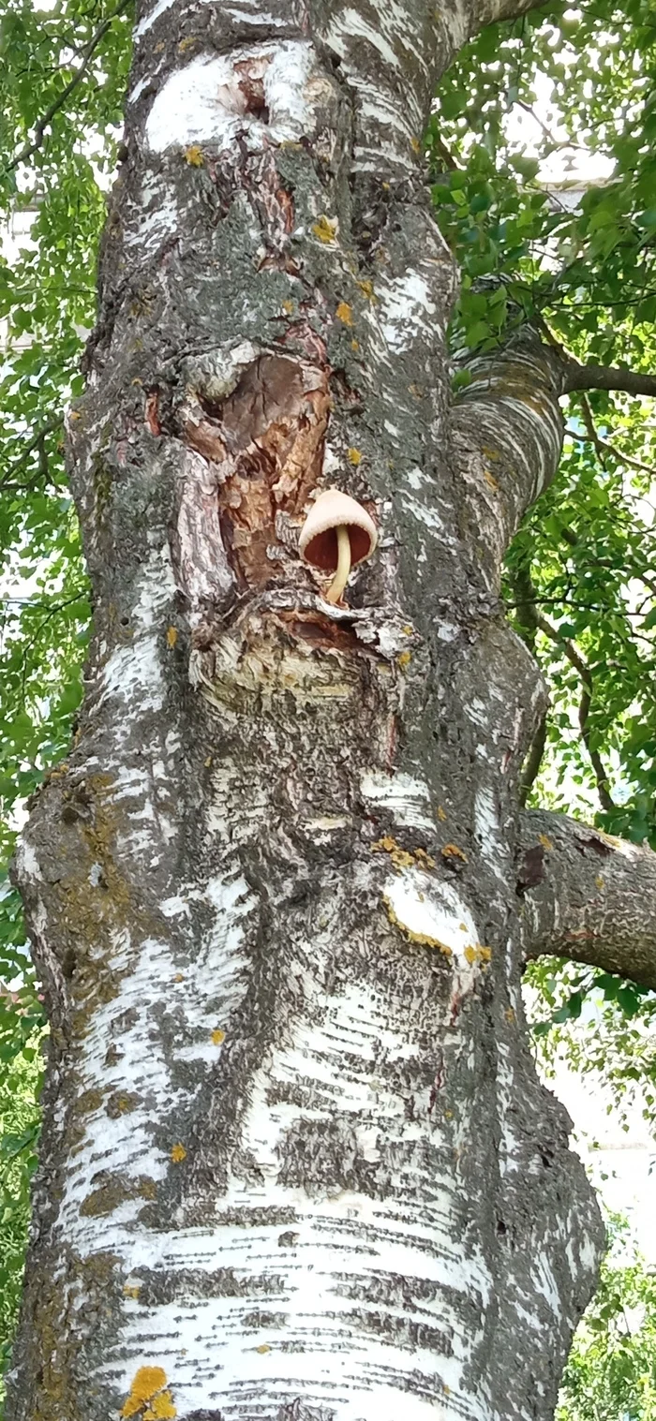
Could you estimate how far the thick branch at pixel <508, 436> is from the camera? I need it in cm. Answer in a sentence.
=> The camera is separated from the thick branch at pixel <508, 436> by 162.1 cm.
How much distance separates the camera from the mushroom at pixel <336, 538>? I need it in cm. Answer in a sentence.
=> The depth of the mushroom at pixel <336, 538> is 111.9 cm.
If I'm looking through this camera, how far away is the surface at <37, 845>? I need it in cm. Answer in a sentence.
=> From the viewpoint of this photo, the surface at <37, 845> is 110.0 cm away.
What's the depth to the surface at <403, 348>? I need it in cm. Answer in a sentence.
=> The surface at <403, 348> appears at a camera distance of 129.2 cm.
What's the depth to the surface at <410, 1019>? I need it in cm. Answer in a sentence.
=> The camera is separated from the surface at <410, 1019> by 99.6 cm.
